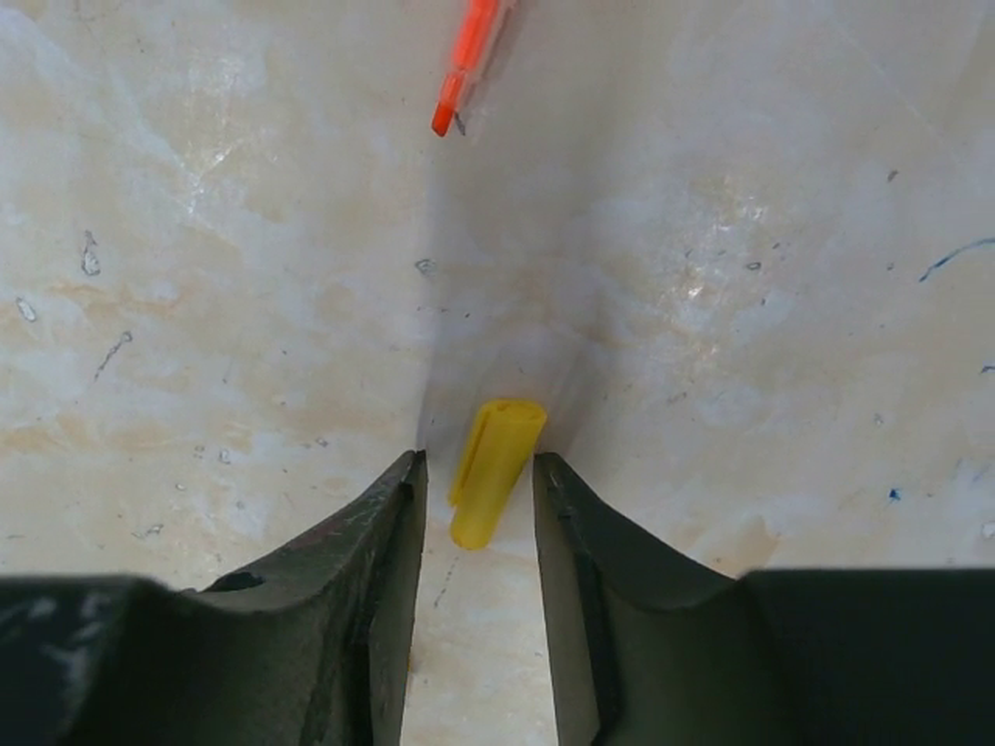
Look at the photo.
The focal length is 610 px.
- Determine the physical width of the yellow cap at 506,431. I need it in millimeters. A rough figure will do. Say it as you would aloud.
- Fourteen millimetres
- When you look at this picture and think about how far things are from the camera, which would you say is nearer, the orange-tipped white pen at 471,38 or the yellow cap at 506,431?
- The orange-tipped white pen
